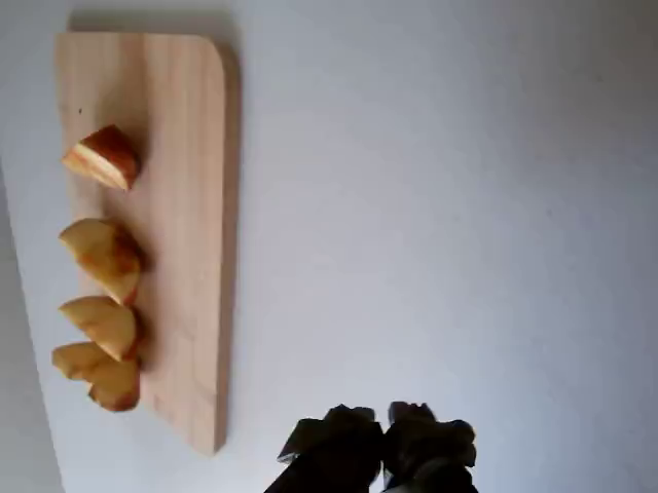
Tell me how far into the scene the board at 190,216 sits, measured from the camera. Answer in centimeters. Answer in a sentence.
The estimated depth of the board at 190,216 from the camera is 17.5 cm.
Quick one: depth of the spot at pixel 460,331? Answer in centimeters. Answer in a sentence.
The estimated depth of the spot at pixel 460,331 from the camera is 12.5 cm.
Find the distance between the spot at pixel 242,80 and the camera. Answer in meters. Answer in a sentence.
The range from the camera to the spot at pixel 242,80 is 0.144 m.
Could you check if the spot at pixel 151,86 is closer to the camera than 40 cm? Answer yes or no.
Yes.
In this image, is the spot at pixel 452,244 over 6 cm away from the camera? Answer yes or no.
Yes.
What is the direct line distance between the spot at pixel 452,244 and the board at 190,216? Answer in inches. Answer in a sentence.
A straight line from the spot at pixel 452,244 to the board at 190,216 would be 4.7 in long.
